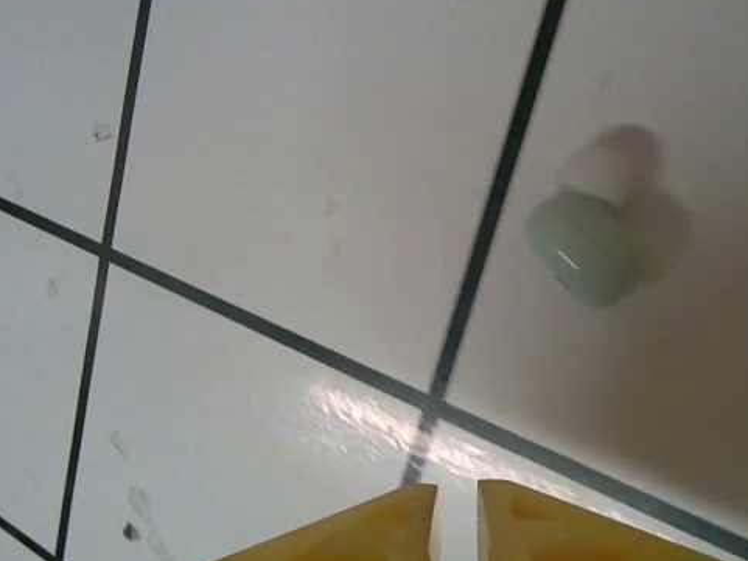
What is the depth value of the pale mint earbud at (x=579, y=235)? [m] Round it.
Close to 0.11 metres.
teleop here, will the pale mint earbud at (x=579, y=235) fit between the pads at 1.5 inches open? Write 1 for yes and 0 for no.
1
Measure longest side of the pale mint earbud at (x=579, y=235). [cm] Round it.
I'd guess 3 centimetres.
